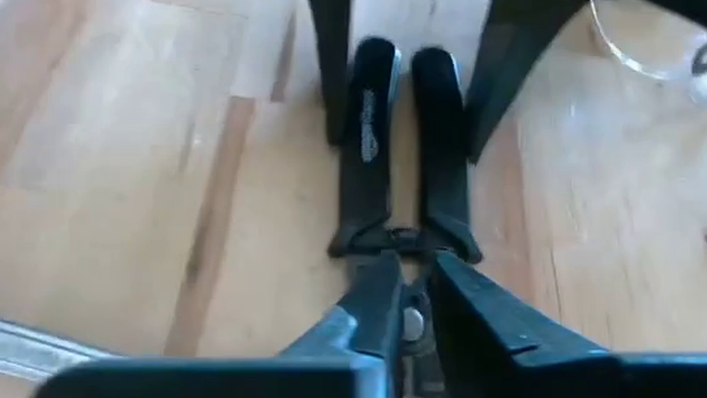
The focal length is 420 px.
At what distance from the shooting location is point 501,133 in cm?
17.3

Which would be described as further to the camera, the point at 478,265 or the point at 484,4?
the point at 484,4

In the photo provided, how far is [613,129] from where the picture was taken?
183 mm

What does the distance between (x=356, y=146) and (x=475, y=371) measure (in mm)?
98

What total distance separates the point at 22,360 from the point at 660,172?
0.238m

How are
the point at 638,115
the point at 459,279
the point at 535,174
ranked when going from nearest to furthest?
1. the point at 459,279
2. the point at 535,174
3. the point at 638,115

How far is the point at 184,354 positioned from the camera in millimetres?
125

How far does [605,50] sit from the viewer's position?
203 mm

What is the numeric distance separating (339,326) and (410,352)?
6.7cm

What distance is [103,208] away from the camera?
0.139m

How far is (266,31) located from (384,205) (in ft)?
0.303

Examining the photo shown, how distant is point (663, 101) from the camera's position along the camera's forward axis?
0.194m

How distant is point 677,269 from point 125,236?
20.0cm

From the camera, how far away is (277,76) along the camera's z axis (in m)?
0.170

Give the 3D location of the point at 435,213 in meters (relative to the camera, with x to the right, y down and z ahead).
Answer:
(0.028, 0.005, 0.144)

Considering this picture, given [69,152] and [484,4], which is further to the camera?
[484,4]

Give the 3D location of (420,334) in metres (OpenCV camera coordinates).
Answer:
(0.020, 0.041, 0.127)

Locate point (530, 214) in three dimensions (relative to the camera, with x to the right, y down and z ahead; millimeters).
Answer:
(68, 6, 159)

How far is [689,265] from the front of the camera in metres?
0.159

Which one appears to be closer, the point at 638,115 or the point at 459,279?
the point at 459,279

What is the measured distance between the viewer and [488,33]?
0.160 meters

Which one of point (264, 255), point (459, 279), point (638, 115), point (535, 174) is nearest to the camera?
point (459, 279)

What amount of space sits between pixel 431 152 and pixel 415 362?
0.073 meters
